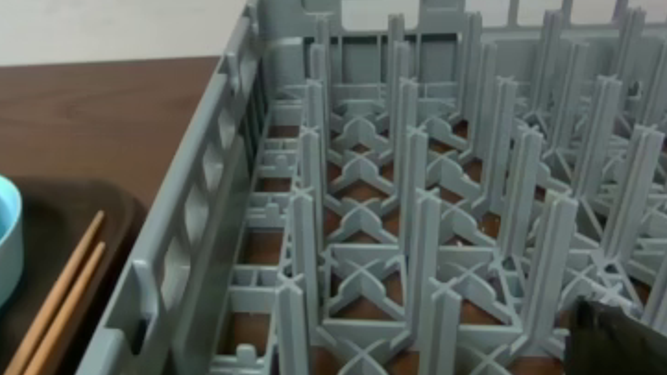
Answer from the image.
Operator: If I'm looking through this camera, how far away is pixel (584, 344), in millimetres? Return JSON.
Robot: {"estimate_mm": 94}
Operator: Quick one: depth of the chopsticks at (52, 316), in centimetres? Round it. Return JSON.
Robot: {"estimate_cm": 31}
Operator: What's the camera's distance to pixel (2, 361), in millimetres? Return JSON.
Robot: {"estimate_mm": 292}
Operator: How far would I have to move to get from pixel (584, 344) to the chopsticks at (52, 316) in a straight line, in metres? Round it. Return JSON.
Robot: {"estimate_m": 0.29}
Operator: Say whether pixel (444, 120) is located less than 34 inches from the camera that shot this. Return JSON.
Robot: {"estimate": true}
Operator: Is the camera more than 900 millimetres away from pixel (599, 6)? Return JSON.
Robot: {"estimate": false}
